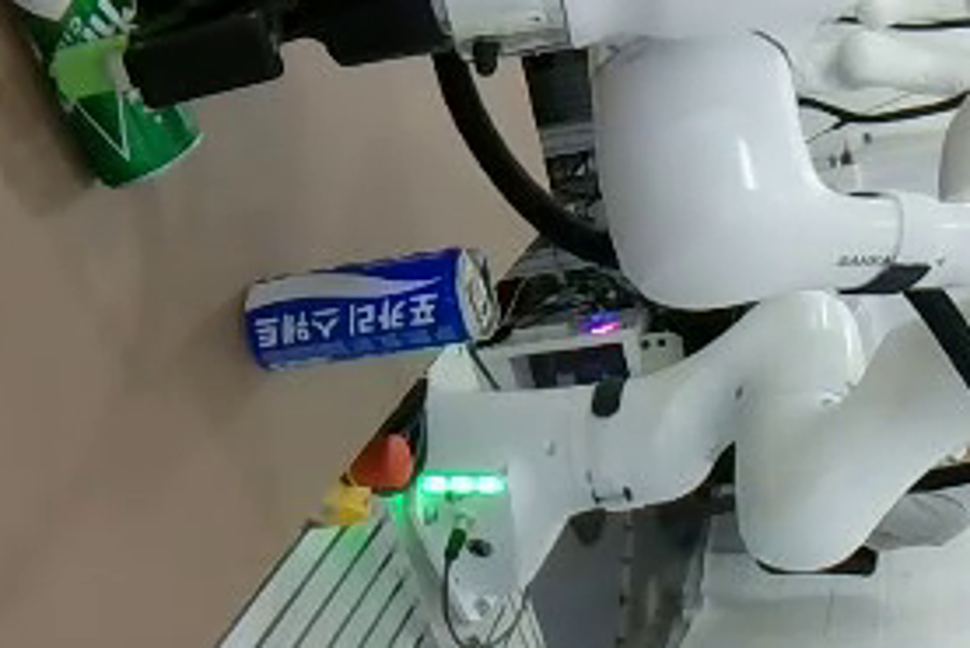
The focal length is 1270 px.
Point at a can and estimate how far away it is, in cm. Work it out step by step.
Pixel: (411, 302)
Endpoints: (363, 266), (378, 355)
Span in the image = √((378 - 363)² + (355 - 266)²) = 90 px
Physical span ≈ 4.9 cm
Distance from the camera = focal length · physical span / span in the image = 1270 · 4.9 / 90 = 69.1 cm
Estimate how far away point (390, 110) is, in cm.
99.7
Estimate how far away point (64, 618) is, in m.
0.559
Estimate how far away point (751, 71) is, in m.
0.489
